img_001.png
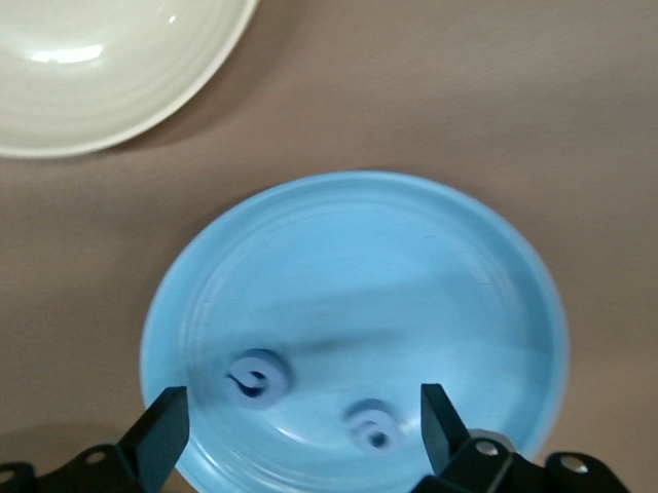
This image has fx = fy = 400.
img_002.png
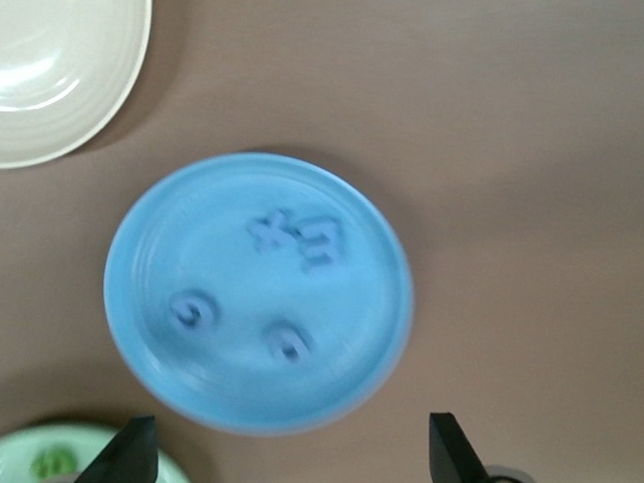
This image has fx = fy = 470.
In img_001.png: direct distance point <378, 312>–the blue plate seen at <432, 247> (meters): 0.043
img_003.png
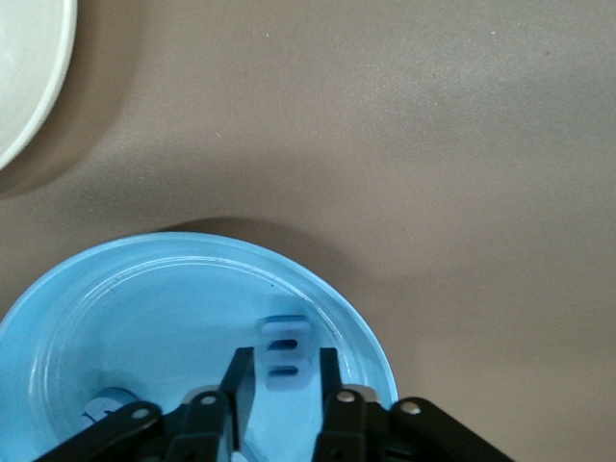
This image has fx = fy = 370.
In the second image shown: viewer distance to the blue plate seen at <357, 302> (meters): 0.322
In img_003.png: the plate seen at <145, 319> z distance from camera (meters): 0.187
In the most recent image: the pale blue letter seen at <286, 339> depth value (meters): 0.185
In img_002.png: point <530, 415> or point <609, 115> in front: point <609, 115>
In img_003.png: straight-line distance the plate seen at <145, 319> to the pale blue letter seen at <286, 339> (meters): 0.072
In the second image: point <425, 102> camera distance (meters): 0.291
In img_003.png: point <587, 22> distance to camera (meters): 0.160
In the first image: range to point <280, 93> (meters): 0.179
